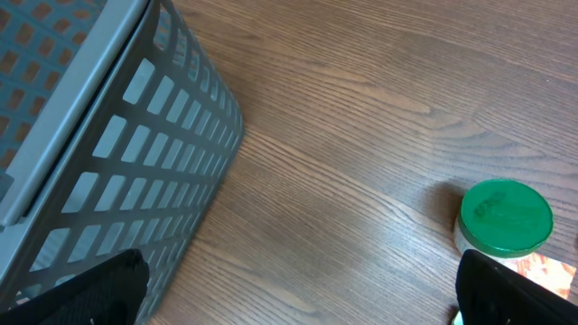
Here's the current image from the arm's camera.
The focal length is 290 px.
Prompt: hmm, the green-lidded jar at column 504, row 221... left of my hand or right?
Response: right

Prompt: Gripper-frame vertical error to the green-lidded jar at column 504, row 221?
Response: down 8.2 centimetres

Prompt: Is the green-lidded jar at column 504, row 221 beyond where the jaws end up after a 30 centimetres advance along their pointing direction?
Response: no

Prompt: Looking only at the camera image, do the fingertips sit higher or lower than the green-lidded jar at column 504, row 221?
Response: lower

